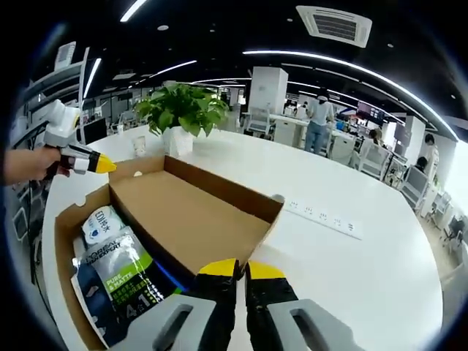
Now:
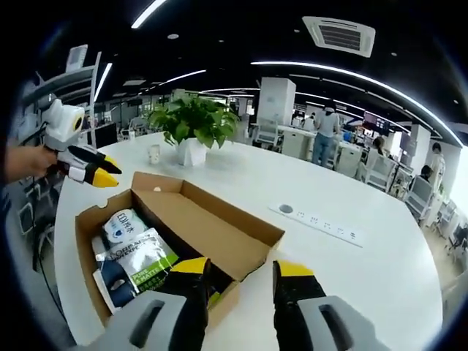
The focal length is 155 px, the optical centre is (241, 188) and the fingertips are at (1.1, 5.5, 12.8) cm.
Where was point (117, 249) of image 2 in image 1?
[92, 251]
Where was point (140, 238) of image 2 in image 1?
[115, 238]
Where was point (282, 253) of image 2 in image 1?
[269, 246]
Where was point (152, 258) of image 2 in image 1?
[126, 261]
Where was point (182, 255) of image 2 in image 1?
[155, 257]
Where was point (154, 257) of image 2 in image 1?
[127, 259]
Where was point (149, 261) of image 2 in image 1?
[123, 264]
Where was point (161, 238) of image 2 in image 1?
[136, 237]
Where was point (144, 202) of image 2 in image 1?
[119, 197]
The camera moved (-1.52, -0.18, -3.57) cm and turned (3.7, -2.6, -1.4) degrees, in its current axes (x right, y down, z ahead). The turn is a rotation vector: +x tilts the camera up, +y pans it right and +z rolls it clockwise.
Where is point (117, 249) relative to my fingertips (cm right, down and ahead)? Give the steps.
Same point in image 1: (92, 251)
Lens distortion: too large to triangulate
Depth by eye ≈ 16.3 cm
Right of the camera ≈ -18.6 cm
Down from the camera ≈ 9.1 cm
From the fingertips = (right, down, depth) − fingertips = (-18.6, 9.1, 16.3) − (1.1, 5.5, 12.8) = (-19.7, 3.6, 3.5) cm
If I closed now, would that point be between the fingertips? no
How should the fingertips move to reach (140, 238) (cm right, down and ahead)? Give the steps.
Same point in image 1: (115, 238)
Lens distortion: too large to triangulate
Depth by eye ≈ 19.5 cm
Right of the camera ≈ -15.6 cm
Down from the camera ≈ 7.8 cm
From the fingertips = (right, down, depth) − fingertips = (-15.6, 7.8, 19.5) − (1.1, 5.5, 12.8) = (-16.7, 2.3, 6.7) cm
If I closed now, would that point be between the fingertips? no
